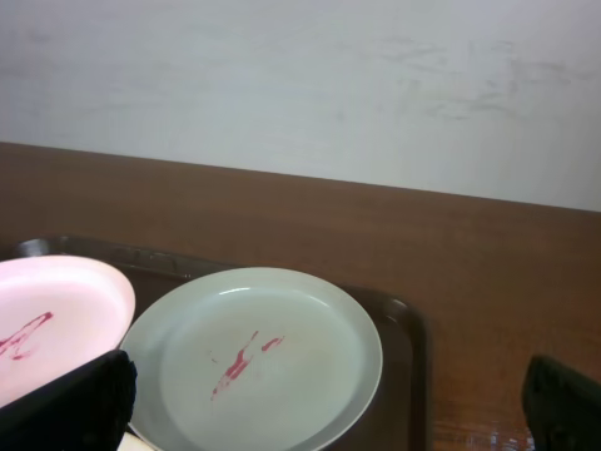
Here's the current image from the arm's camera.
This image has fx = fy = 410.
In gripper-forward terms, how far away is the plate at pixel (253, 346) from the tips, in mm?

180

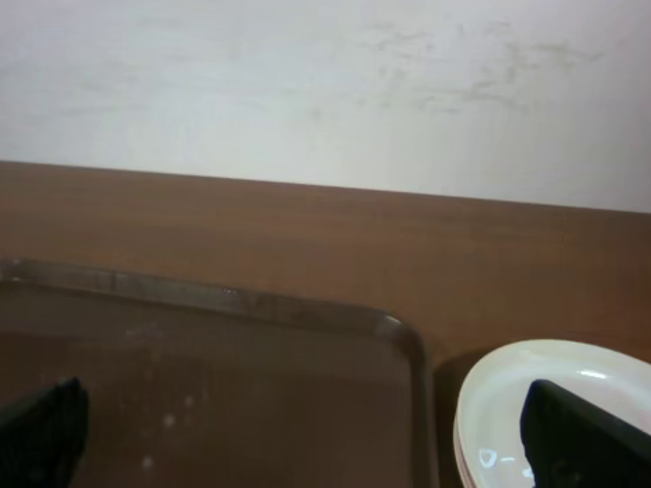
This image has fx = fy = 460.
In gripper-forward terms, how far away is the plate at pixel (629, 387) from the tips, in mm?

166

